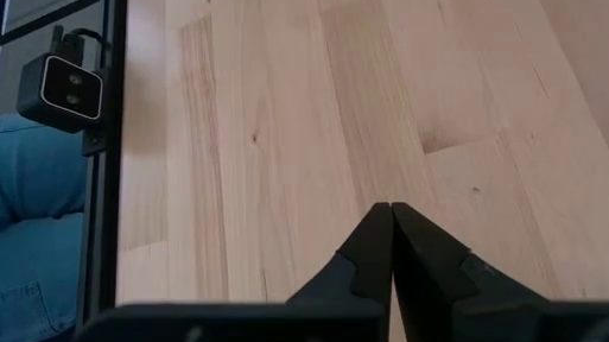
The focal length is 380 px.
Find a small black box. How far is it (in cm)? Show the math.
Location: (61, 89)
Edge pixels: (51, 126), (72, 63)
Apparent span = sqrt((72 - 51)**2 + (126 - 63)**2) = 66 px
True span ~ 5.1 cm
Distance = focal length * true span / apparent span = 380 * 5.1 / 66 = 29.4 cm
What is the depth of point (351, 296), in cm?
5.8
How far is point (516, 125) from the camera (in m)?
0.22
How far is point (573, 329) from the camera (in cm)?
3.5
